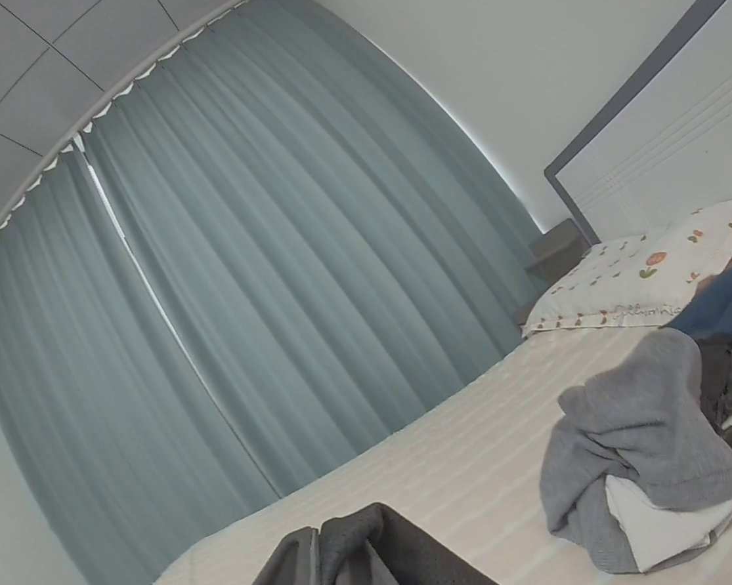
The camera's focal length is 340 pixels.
Can you tell how far the point at [130, 579] is from the camera (metres)? Return JSON.
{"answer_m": 1.24}
Guess how far the point at [528, 401] is from the lens. Report lengths in metres. Return JSON.
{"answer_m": 0.70}
Give an estimate of the distance between the point at [204, 315] and the point at [528, 401]. Report lengths in metres. Return JSON.
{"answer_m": 1.39}
